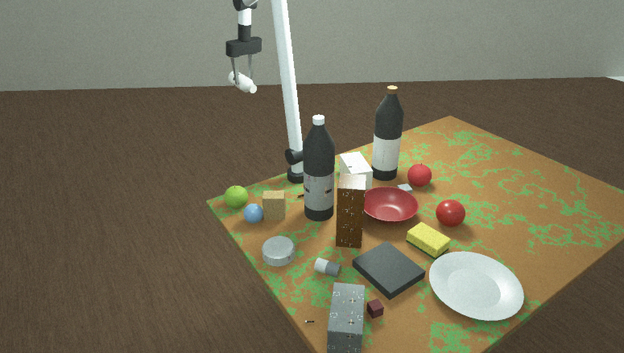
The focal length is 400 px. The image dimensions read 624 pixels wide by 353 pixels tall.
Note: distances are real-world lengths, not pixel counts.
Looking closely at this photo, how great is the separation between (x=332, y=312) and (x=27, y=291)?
178.1 centimetres

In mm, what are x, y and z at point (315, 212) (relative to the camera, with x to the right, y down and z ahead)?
(10, 104, 1147)

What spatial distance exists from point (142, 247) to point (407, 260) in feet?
5.315

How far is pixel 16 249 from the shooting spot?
2.135 metres

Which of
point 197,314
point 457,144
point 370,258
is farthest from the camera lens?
point 197,314

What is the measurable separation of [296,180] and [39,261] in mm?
1587

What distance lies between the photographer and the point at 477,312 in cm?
87.3

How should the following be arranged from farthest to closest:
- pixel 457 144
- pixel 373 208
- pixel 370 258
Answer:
pixel 457 144, pixel 373 208, pixel 370 258

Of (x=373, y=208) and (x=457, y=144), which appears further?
(x=457, y=144)

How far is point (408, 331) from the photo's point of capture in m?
0.848

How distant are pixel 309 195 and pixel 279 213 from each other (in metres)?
0.107

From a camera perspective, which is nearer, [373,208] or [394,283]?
[394,283]

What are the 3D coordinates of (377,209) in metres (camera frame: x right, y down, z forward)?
(0.197, 0.100, 1.200)

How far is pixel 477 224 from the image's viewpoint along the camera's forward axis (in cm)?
114.0

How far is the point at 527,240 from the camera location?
108.0 centimetres

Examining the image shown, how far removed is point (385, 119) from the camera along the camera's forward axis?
1218 millimetres

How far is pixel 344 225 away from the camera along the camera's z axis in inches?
40.50

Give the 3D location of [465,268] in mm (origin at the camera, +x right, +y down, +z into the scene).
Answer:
(386, 230, 993)

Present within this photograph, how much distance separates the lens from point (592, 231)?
110.9cm

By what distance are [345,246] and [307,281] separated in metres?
0.156

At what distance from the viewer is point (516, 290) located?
91.6 centimetres

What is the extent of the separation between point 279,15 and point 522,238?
35.65 inches
